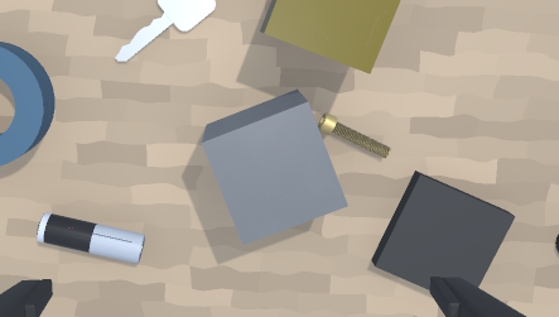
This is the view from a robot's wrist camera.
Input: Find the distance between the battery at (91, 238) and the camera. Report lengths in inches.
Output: 11.9 inches or so.
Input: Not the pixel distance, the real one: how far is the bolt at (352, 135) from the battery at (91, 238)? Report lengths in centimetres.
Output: Around 13.3 centimetres.
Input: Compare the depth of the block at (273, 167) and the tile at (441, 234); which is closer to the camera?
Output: Closer: the block
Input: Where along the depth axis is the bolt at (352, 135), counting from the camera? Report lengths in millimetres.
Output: The depth is 307 millimetres.
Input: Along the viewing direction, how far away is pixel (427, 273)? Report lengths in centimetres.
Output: 32.2 centimetres, roughly.
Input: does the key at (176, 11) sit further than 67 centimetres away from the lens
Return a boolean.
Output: False
